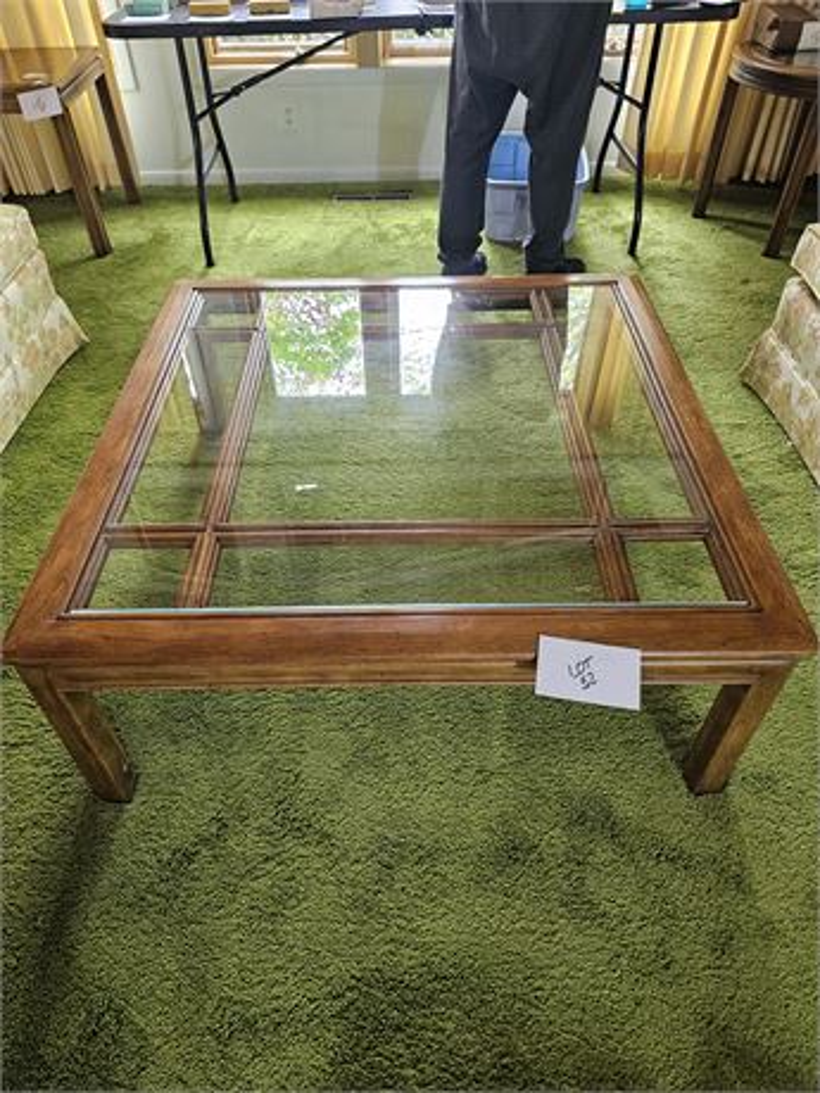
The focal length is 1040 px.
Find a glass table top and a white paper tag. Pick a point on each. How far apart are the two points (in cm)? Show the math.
Glass table top: pixel (405, 459), depth ≈ 183.3 cm
White paper tag: pixel (588, 673), depth ≈ 127.8 cm
Offset across the image ≈ 38.5 cm
Depth offset = 183.3 - 127.8 = 55.5 cm
Distance = √(offset across the image² + depth offset²) = √(38.5² + 55.5²) = 67.5 cm
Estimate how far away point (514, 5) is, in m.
2.02
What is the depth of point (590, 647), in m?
1.29
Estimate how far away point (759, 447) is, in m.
2.07
